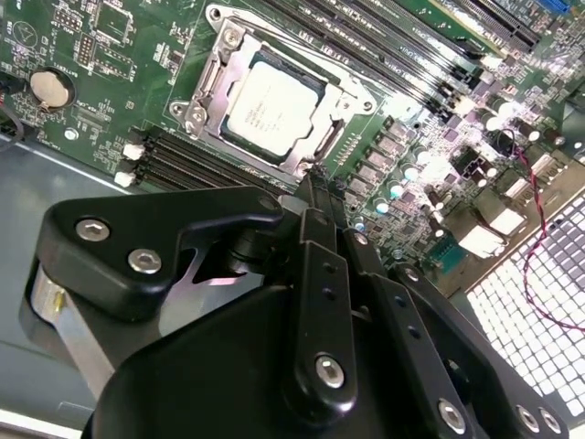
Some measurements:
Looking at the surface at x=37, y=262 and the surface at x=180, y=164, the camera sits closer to the surface at x=37, y=262.
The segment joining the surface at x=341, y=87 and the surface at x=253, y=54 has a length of 5.0 cm.
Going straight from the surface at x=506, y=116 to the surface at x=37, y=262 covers 22.2 cm.
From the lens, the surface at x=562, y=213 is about 19.8 cm away.
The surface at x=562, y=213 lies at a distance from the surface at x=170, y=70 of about 23.0 cm.
